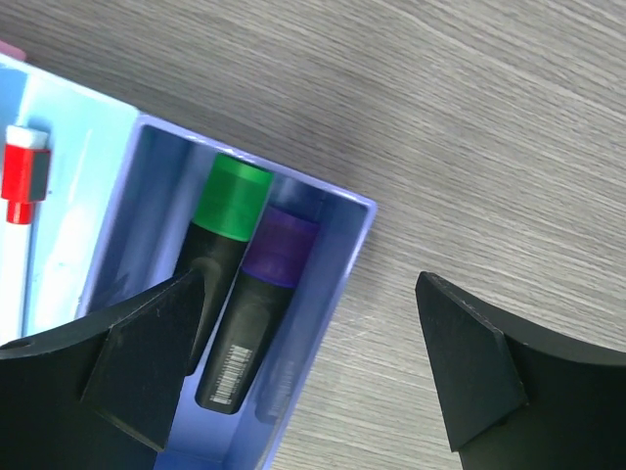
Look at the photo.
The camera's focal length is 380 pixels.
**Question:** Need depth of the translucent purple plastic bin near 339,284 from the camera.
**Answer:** 12.0 cm.

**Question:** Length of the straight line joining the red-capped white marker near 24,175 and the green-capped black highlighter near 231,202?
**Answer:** Approximately 9.2 cm.

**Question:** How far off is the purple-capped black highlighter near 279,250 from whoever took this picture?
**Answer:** Maybe 15.9 cm.

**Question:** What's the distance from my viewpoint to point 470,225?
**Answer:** Estimated at 19.6 cm.

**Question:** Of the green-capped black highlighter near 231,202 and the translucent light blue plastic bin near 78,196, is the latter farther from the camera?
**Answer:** Yep

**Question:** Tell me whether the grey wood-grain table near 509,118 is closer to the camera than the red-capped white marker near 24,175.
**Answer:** Nope

